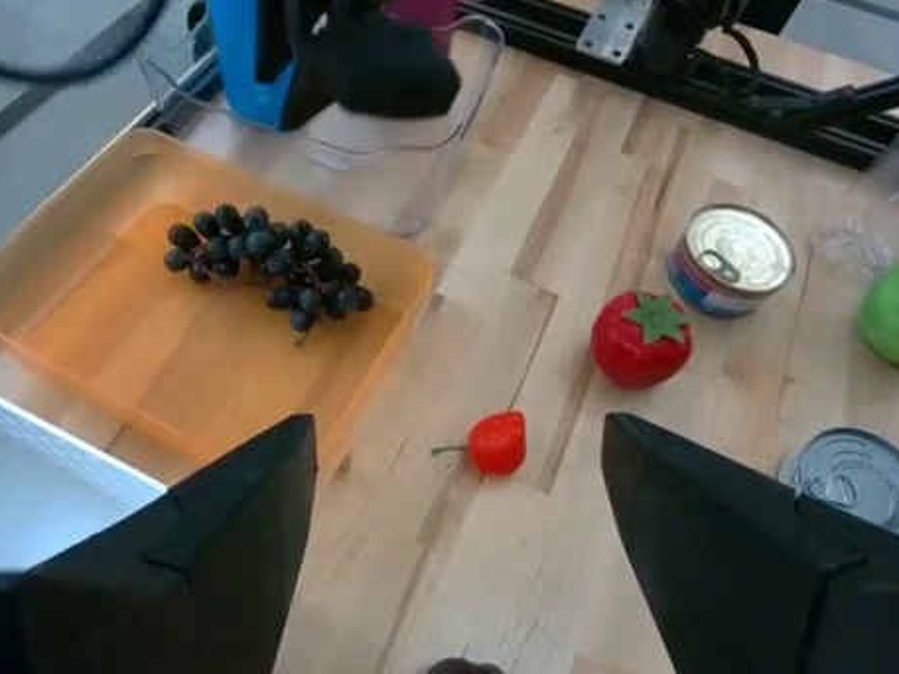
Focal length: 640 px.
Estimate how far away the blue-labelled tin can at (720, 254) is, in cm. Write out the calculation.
True size ≈ 7.9 cm
Opposite edges: (689, 223), (765, 298)
Size in pixels = √((765 - 689)² + (298 - 223)²) = 107 px
Distance = focal length × true size / size in pixels = 640 × 7.9 / 107 = 47.3 cm
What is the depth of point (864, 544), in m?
0.06
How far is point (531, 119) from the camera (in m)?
0.61
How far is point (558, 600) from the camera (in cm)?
38.1
